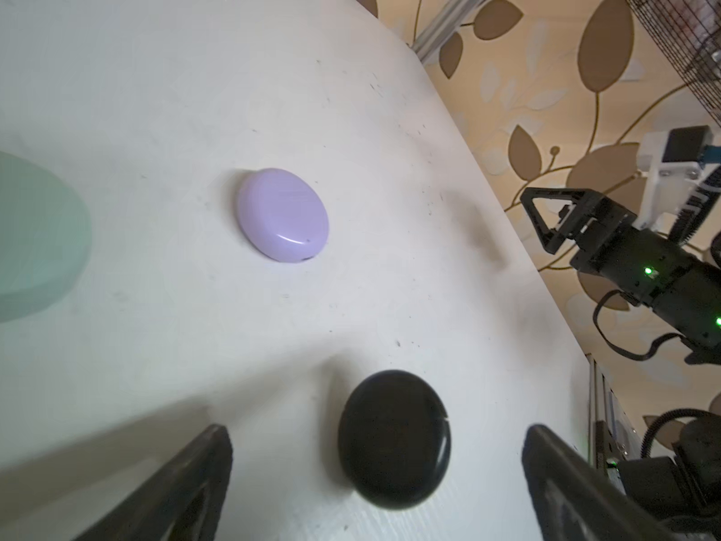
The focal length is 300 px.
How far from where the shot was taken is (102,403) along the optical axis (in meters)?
0.10

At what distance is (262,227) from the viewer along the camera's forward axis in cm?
14.3

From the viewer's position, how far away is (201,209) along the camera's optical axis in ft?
0.47

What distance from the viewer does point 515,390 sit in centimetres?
28.0

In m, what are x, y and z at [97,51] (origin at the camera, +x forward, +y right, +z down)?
(0.144, -0.119, -0.093)

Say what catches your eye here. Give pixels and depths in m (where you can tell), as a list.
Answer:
- black case [394,437]: 0.122 m
- mint case [8,235]
- lilac case [281,214]: 0.150 m

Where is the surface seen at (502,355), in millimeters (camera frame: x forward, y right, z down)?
(293, 143, 80)

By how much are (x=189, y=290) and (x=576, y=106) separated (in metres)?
0.71

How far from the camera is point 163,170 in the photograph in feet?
0.46

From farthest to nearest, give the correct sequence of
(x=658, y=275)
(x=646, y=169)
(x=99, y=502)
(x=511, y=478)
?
(x=646, y=169) → (x=658, y=275) → (x=511, y=478) → (x=99, y=502)

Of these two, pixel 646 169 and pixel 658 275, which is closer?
pixel 658 275

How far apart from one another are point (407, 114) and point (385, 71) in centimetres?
7.7

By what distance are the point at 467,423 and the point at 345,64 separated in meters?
0.36

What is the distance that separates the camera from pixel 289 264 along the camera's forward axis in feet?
0.54

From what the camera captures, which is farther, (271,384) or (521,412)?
(521,412)

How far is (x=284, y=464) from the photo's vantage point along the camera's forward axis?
0.12 meters

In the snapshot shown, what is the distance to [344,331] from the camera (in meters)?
0.17

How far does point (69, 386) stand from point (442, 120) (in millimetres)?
605
